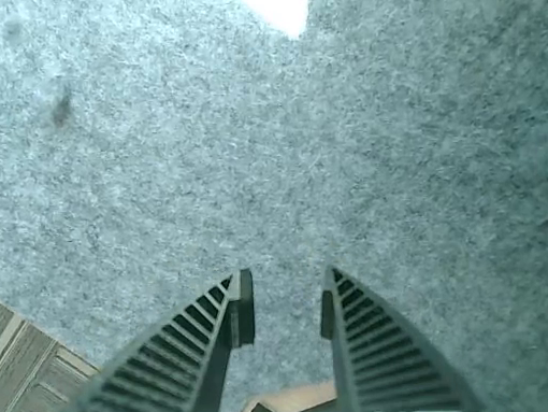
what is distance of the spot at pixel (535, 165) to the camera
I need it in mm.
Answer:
About 208 mm
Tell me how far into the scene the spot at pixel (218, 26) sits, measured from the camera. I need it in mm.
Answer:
About 207 mm
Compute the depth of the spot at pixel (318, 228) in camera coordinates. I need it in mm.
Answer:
About 222 mm
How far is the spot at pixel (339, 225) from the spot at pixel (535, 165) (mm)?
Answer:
About 88 mm
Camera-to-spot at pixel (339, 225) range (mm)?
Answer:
About 221 mm
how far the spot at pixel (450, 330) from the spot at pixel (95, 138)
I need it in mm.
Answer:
About 186 mm
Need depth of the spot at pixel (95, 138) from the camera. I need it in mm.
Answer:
About 223 mm
